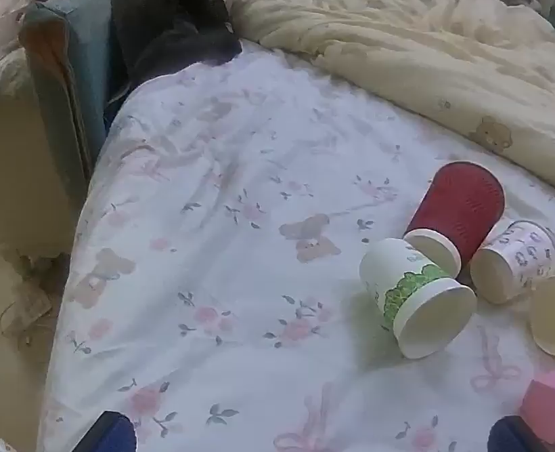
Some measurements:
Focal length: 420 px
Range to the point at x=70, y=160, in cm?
52.9 cm.

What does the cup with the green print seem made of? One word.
Paper

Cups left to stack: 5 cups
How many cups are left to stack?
There are 5 cups left to stack.

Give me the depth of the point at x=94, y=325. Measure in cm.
29.6 cm.

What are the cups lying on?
A floral and bear-print sheet

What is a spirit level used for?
Checking if a surface is level

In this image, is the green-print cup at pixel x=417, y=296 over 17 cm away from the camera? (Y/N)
Y.

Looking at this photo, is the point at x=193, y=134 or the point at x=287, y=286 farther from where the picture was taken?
The point at x=193, y=134.

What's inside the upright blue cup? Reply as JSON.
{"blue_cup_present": false, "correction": "No blue cup is visible; the dark-coloured cup is red and lies on its side."}

